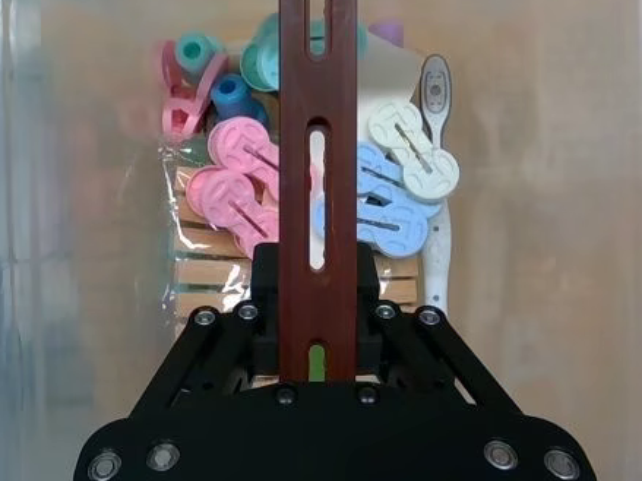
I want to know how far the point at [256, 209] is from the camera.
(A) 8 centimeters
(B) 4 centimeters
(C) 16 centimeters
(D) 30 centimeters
(D) 30 centimeters

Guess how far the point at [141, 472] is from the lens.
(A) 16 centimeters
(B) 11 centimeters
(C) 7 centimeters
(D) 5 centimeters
(B) 11 centimeters

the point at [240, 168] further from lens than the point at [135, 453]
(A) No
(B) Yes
(B) Yes

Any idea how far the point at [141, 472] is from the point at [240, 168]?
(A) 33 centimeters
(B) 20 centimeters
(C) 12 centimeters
(B) 20 centimeters

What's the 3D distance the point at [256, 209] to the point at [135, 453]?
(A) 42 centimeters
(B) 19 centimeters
(B) 19 centimeters

